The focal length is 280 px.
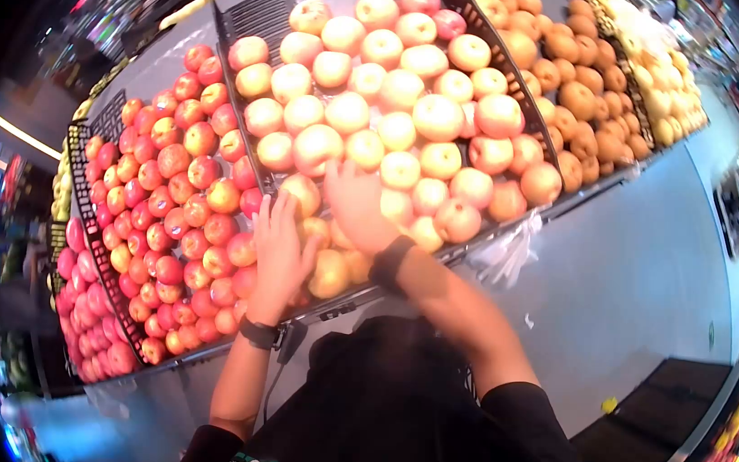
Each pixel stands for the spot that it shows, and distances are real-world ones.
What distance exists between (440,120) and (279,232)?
0.309 meters

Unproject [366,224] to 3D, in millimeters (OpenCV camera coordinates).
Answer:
(-4, -8, 357)

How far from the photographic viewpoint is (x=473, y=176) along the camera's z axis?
0.482 m

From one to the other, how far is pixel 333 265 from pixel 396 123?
27.6 cm

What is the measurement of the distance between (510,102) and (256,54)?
467mm

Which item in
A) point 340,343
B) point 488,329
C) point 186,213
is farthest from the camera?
point 340,343

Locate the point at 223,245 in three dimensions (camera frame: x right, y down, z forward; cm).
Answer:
(-27.9, 2.3, 48.1)

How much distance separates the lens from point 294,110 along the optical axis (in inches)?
17.81

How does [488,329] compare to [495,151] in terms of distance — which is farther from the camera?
[495,151]

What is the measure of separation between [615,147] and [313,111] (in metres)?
0.675

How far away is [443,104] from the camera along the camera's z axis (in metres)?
0.429

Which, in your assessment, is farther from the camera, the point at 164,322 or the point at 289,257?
the point at 164,322

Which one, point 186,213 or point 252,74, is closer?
point 252,74

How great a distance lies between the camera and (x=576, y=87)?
465 mm

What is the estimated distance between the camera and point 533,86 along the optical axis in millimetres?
467

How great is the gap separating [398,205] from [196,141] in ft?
1.359

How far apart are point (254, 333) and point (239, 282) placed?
0.202 m

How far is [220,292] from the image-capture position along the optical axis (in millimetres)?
499

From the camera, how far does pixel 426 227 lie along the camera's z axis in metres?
0.489

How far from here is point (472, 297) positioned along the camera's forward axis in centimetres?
30.4

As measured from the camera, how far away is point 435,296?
0.297 meters

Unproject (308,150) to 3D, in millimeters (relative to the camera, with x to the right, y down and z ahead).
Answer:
(-102, -134, 443)

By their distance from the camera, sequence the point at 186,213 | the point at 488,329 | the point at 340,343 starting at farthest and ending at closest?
the point at 340,343 → the point at 186,213 → the point at 488,329
